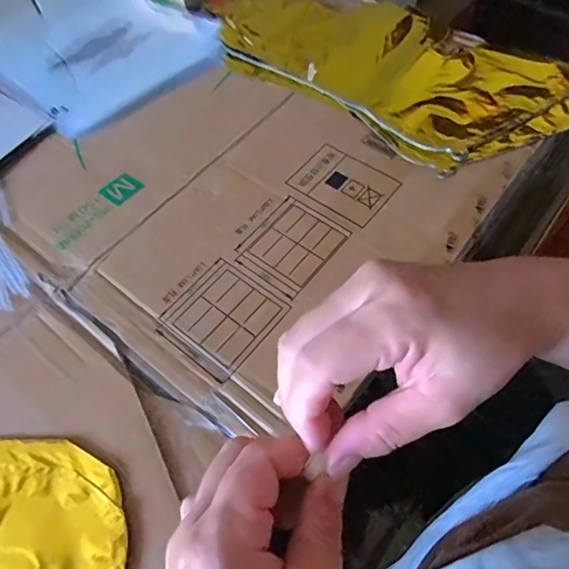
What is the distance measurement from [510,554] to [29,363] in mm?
376

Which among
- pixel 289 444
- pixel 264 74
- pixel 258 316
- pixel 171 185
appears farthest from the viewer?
pixel 264 74

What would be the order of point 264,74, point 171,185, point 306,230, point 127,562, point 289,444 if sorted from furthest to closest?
point 264,74, point 171,185, point 306,230, point 127,562, point 289,444

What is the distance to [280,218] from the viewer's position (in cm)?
44.0

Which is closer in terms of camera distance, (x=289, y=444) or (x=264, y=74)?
(x=289, y=444)

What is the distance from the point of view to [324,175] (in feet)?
1.52

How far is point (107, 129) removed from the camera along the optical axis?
0.53 metres

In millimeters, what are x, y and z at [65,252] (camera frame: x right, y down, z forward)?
(-197, -29, 446)

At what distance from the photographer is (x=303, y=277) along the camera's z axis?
0.41 metres

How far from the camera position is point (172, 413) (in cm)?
35.9

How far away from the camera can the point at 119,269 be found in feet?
1.40

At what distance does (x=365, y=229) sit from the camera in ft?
1.40

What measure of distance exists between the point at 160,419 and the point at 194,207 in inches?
7.78

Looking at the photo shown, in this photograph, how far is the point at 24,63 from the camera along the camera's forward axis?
615 mm

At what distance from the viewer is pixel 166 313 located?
39.9cm

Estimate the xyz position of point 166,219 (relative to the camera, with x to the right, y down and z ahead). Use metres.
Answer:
(-0.108, -0.060, 0.453)

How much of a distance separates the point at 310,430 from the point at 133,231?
31.5 cm

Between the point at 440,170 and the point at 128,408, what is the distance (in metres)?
0.34

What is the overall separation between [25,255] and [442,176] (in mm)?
390

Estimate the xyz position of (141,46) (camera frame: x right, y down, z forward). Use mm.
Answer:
(-180, -301, 618)

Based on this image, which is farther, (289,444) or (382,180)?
(382,180)

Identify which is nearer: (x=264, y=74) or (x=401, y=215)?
(x=401, y=215)

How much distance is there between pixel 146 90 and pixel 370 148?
0.27 meters
